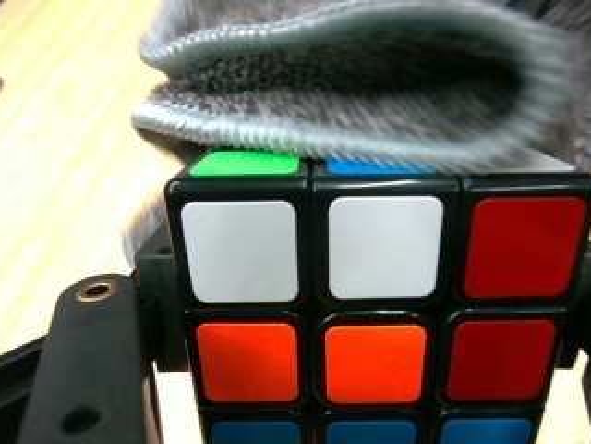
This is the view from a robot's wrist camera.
Q1. If I'm looking through this camera, how far away is the puzzle cube seen at <381, 296>?
A1. 65mm

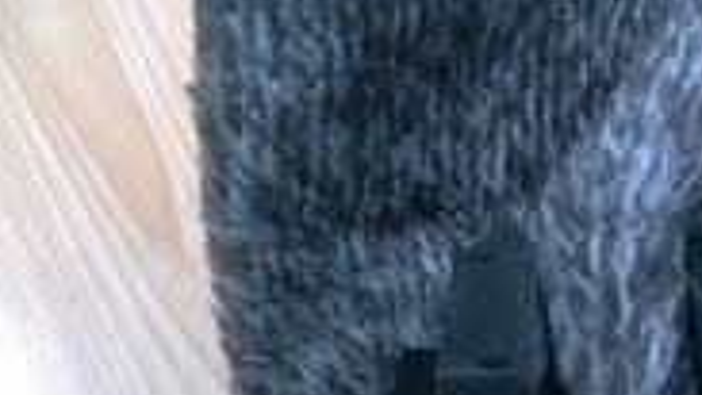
Q2. If I'm looking through this camera, how far away is the cloth seen at <638, 109>?
A2. 96mm

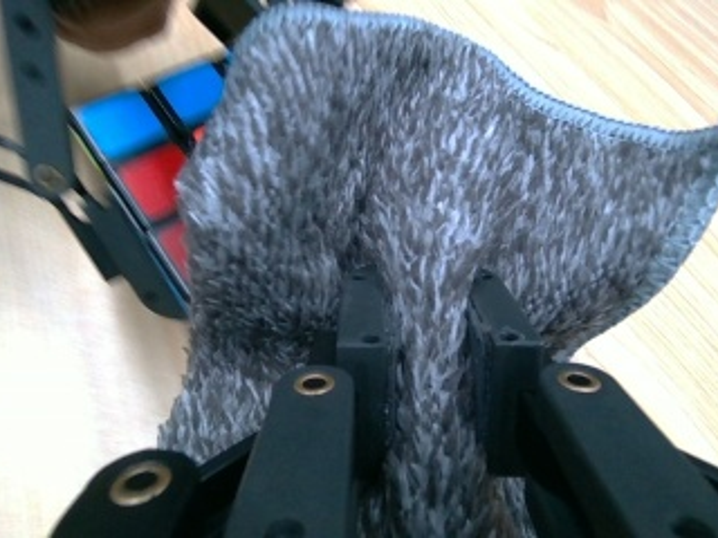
Q3. If I'm looking through this camera, how far away is the spot at <402, 184>?
A3. 97mm

